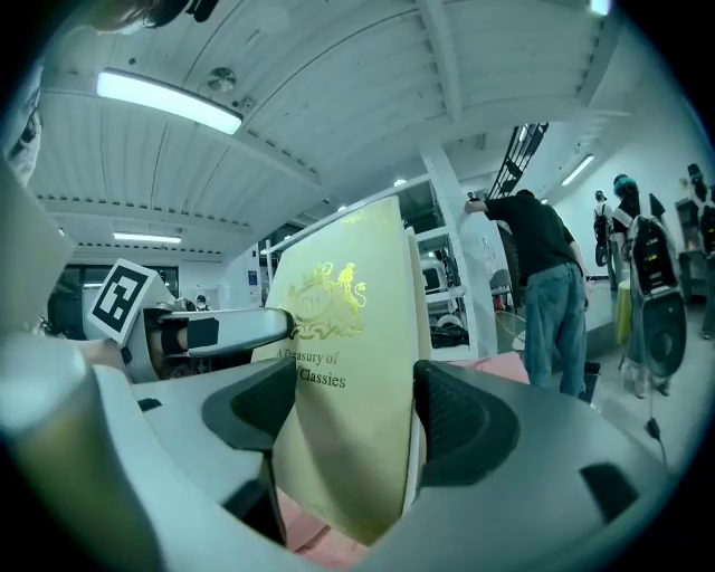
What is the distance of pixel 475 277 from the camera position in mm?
1236

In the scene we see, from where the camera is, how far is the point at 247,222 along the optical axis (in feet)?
9.566

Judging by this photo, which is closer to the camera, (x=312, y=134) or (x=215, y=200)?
(x=312, y=134)

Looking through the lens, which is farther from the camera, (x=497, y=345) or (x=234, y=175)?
(x=234, y=175)

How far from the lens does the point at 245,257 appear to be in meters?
4.660

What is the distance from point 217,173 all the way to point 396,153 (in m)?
2.202

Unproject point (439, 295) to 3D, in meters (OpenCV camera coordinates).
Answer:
(0.542, 0.095, 1.022)

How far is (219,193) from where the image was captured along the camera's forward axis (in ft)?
6.163

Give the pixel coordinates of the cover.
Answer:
(346, 368)

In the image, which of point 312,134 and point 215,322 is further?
point 312,134

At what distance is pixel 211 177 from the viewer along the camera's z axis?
152.7 cm

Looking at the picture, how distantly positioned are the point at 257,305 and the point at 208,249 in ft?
7.154

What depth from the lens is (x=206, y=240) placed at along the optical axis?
303.2cm

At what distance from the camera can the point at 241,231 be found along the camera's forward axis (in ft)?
9.696

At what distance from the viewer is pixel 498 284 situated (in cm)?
219.8

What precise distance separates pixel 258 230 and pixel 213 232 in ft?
3.034

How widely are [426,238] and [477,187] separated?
6723 mm

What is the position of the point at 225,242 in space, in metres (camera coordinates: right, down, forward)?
(-3.155, -0.914, 3.420)
